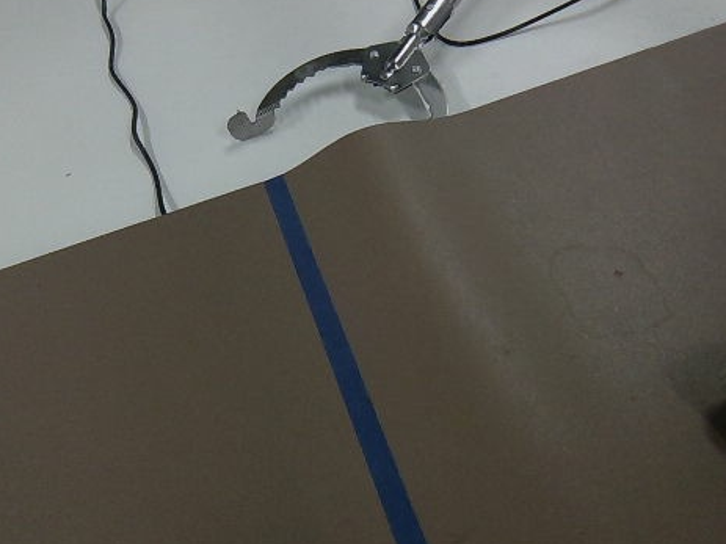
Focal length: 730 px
front-most of the spot at pixel <146, 436>, the spot at pixel <254, 43>: the spot at pixel <146, 436>
camera-to-spot at pixel <533, 400> distance: 10.9 inches
real distance the spot at pixel <533, 400> to the spot at pixel <315, 137>: 11.9 inches
sensor-to-spot at pixel <617, 519> distance: 9.8 inches
distance camera to the spot at pixel <315, 137>: 20.7 inches
camera depth of the spot at pixel <627, 533>: 9.6 inches
